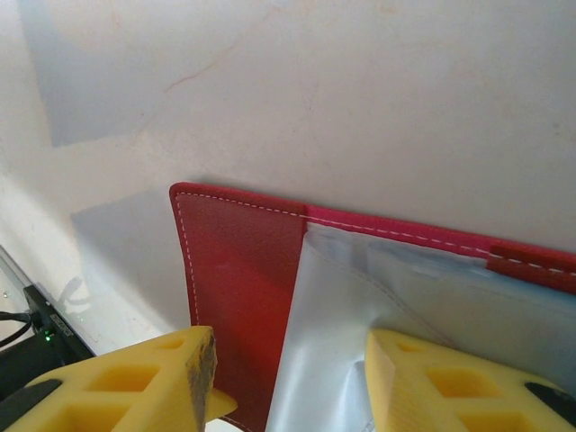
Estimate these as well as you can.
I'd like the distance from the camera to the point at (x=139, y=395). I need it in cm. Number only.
6.0
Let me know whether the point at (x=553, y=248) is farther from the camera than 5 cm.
Yes
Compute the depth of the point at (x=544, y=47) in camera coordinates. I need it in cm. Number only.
5.5
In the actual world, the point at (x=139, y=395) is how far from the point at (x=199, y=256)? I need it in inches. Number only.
2.9
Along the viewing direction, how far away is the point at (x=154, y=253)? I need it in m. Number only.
0.168
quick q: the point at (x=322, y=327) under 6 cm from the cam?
No
